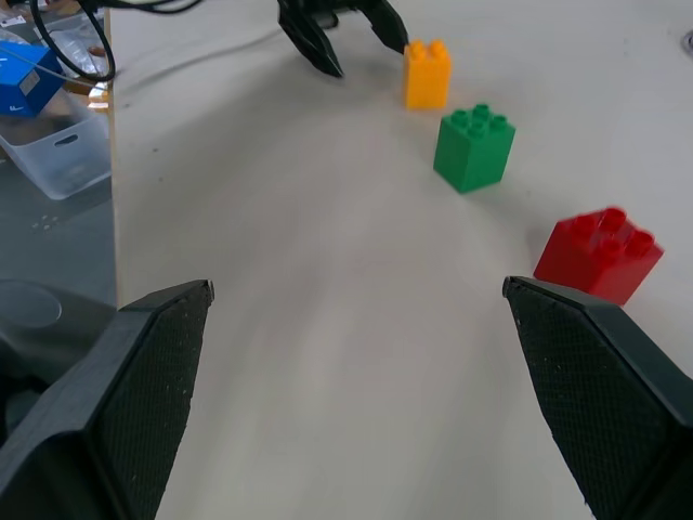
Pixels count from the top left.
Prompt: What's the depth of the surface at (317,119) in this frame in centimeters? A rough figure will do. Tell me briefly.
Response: Looking through the camera, the surface at (317,119) is about 33cm away.

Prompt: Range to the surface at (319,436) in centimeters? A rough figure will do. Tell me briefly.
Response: The range from the camera to the surface at (319,436) is 17cm.

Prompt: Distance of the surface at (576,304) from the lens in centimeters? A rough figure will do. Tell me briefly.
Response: Seen from the camera, the surface at (576,304) lies at a depth of 8cm.

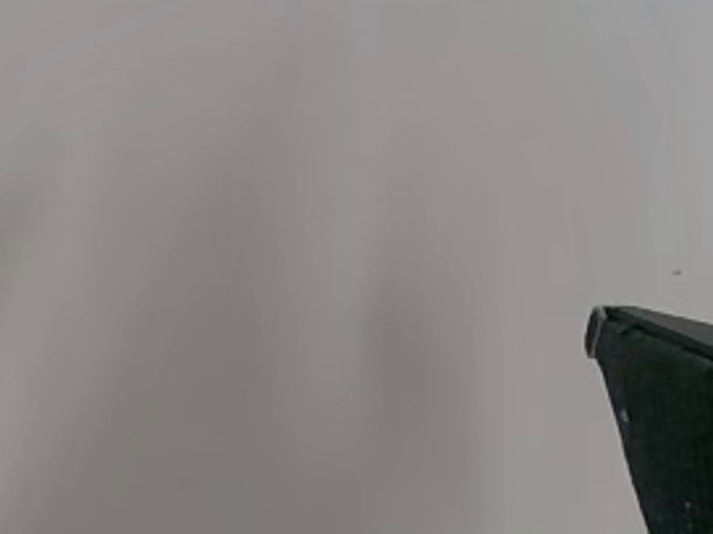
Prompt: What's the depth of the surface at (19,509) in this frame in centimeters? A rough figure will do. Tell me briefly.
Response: Looking through the camera, the surface at (19,509) is about 16cm away.

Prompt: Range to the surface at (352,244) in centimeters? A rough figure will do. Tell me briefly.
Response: The range from the camera to the surface at (352,244) is 22cm.

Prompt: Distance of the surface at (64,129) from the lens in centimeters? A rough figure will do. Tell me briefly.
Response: Seen from the camera, the surface at (64,129) lies at a depth of 22cm.

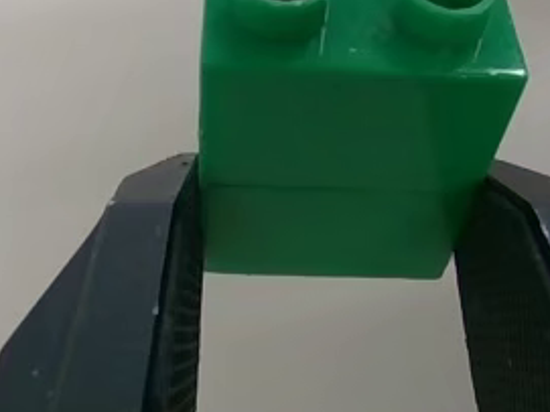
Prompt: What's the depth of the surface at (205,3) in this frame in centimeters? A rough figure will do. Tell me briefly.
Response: Looking through the camera, the surface at (205,3) is about 8cm away.

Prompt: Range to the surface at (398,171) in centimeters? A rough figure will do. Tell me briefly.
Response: The range from the camera to the surface at (398,171) is 9cm.

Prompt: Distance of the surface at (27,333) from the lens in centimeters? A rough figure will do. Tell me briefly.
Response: Seen from the camera, the surface at (27,333) lies at a depth of 7cm.

